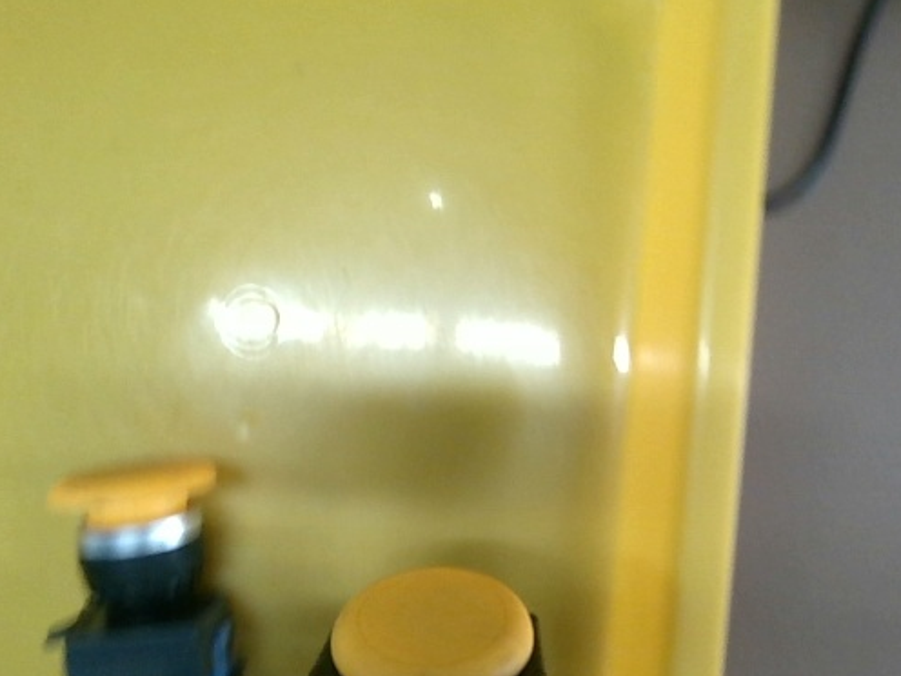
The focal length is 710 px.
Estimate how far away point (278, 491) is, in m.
0.200
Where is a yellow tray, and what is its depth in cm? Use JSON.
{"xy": [384, 237], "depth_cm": 19.9}
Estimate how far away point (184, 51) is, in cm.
19.3
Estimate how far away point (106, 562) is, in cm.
17.1
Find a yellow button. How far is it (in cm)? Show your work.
Position in the image: (429, 640)
Endpoints: (336, 664), (530, 621)
Apparent span = sqrt((530 - 336)**2 + (664 - 621)**2) = 199 px
Real span ~ 3.7 cm
Depth = focal length * real span / apparent span = 710 * 3.7 / 199 = 13.2 cm
